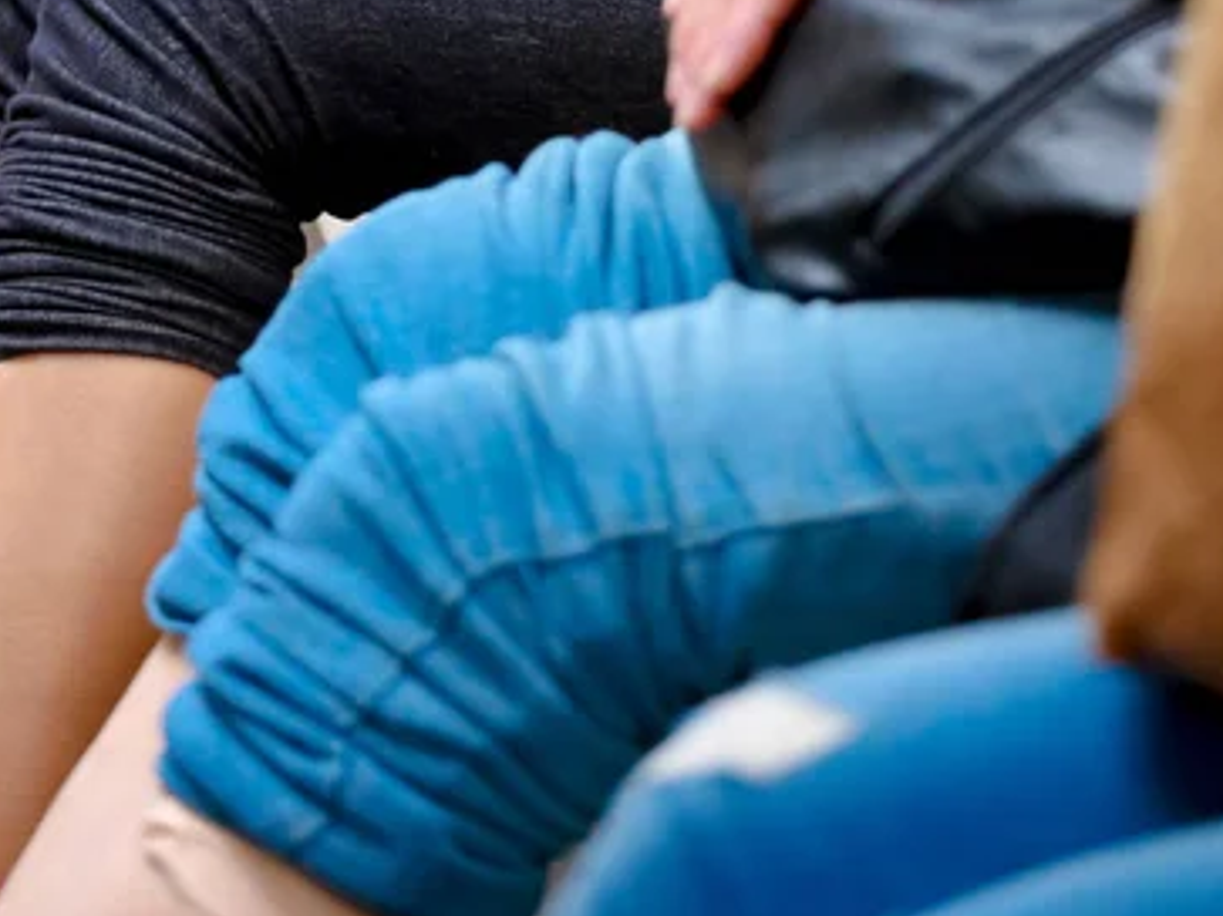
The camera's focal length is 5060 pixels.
Input: depth of the black handbag
Output: roughly 2.16 meters
Input: What's the camera depth reading for the surface at (271, 452)?
Output: roughly 2.33 meters
Input: Distance from camera to the surface at (352, 271): does it exceed 4 meters? Reply YES or NO.
Output: NO
